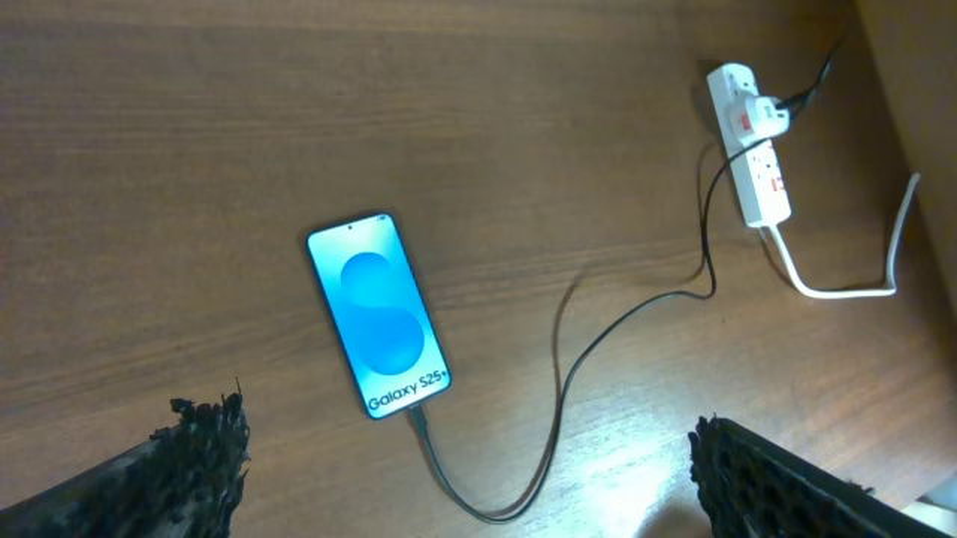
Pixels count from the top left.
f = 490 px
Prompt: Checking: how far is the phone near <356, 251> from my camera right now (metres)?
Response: About 0.398m.

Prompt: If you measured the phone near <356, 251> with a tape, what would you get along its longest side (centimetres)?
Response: About 15.8cm.

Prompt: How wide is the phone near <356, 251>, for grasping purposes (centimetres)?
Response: About 7.4cm.

